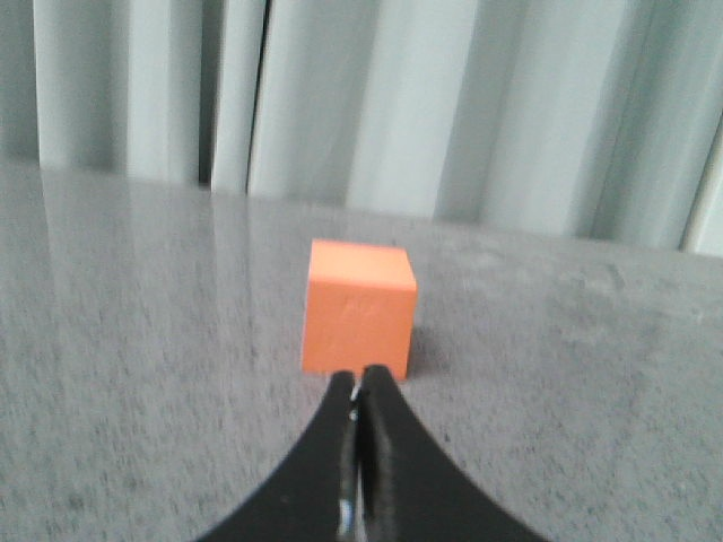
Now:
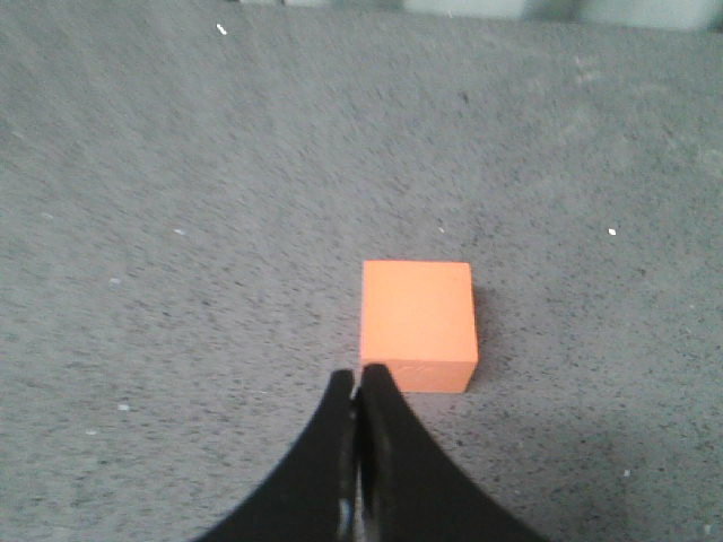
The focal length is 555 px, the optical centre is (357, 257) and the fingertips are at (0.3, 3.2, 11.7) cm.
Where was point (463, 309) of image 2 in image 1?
[403, 269]
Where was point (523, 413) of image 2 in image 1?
[468, 397]
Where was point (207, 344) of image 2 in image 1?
[142, 338]
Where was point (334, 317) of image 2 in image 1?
[276, 330]
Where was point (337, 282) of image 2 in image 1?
[279, 310]
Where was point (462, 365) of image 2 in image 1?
[403, 296]
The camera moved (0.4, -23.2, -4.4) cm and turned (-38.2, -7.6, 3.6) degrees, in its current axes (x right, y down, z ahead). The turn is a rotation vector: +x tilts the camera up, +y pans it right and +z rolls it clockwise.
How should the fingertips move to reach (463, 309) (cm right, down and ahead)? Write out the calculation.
Match in image 1: (403, 269)
Lens distortion: small
Without the rotation = (403, 269) rotated by (38.2, 7.6, -3.6) degrees = (490, -174)
Shift in y = -174 - 309 = -483 px
Pixels from centre = -174 - 257 = -431 px
Depth = (focal length * move down - pixels from centre * move ahead) / shift = (555 * (-23.2) - (-431) * (-4.4)) / (-483) = (-12876 - 1896.4) / (-483) = -14772.4 / (-483) = 30.6 cm
Right of the camera = (x - centre x) * depth / focal length = (463 - 357) * 30.6 / 555 = 5.8 cm
Down from the camera = (y - centre y) * depth / focal length = (309 - 257) * 30.6 / 555 = 2.9 cm
From the fingertips = (right, down, depth) - fingertips = (5.8, 2.9, 30.6) - (0.3, 3.2, 11.7) = (5.5, -0.3, 18.9) cm
Would closing now pinch that exact spot? no
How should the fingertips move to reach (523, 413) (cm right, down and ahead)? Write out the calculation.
Match in image 1: (468, 397)
Lens distortion: small
Without the rotation = (468, 397) rotated by (38.2, 7.6, -3.6) degrees = (557, -4)
Shift in y = -4 - 413 = -417 px
Pixels from centre = -4 - 257 = -261 px
Depth = (focal length * move down - pixels from centre * move ahead) / shift = (555 * (-23.2) - (-261) * (-4.4)) / (-417) = (-12876 - 1148.4) / (-417) = -14024.4 / (-417) = 33.6 cm
Right of the camera = (x - centre x) * depth / focal length = (523 - 357) * 33.6 / 555 = 10.0 cm
Down from the camera = (y - centre y) * depth / focal length = (413 - 257) * 33.6 / 555 = 9.4 cm
From the fingertips = (right, down, depth) - fingertips = (10.0, 9.4, 33.6) - (0.3, 3.2, 11.7) = (9.7, 6.2, 21.9) cm
Would closing now pinch that exact spot? no
